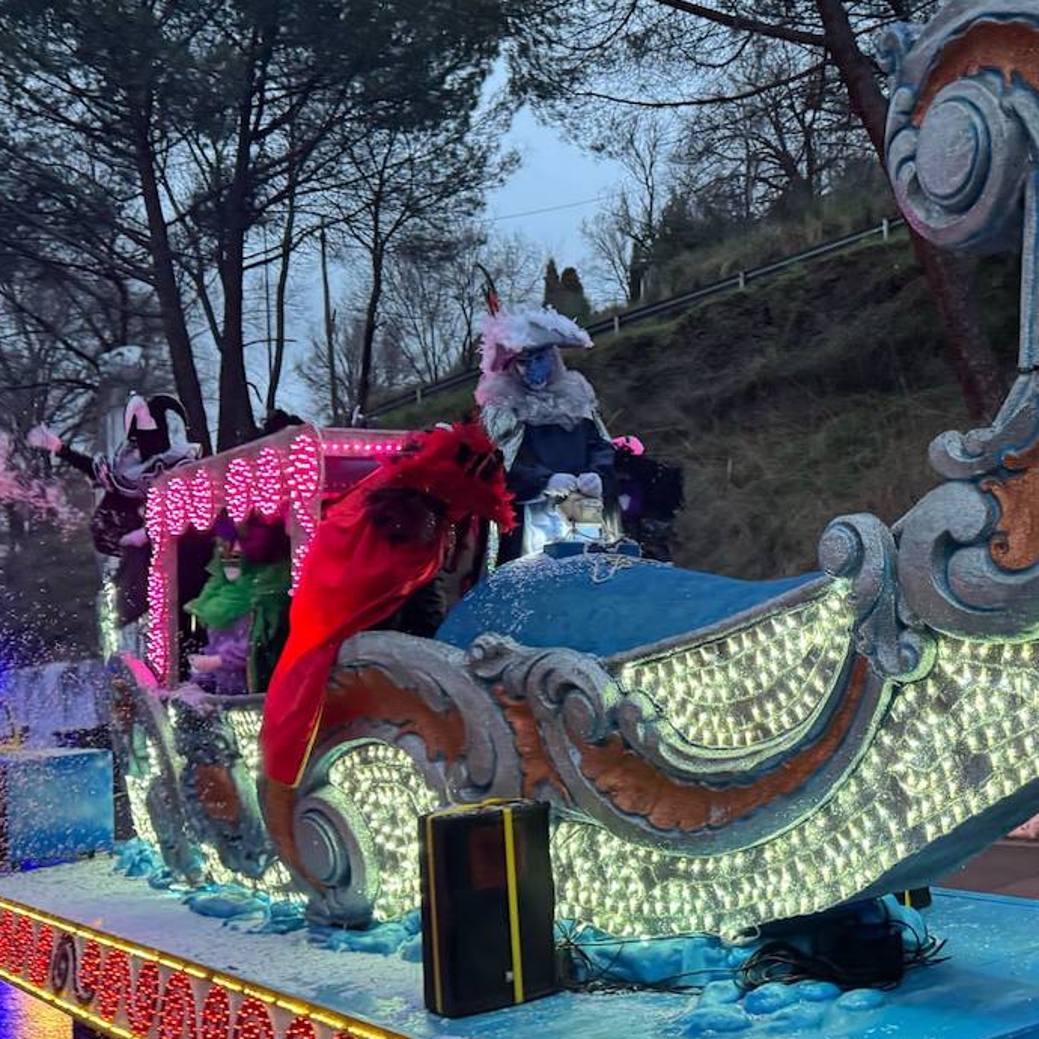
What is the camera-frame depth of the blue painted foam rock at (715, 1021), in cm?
356.8
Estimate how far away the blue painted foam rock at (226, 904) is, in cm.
572.3
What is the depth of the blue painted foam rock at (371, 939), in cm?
480.5
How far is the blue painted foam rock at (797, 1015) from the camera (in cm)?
357.2
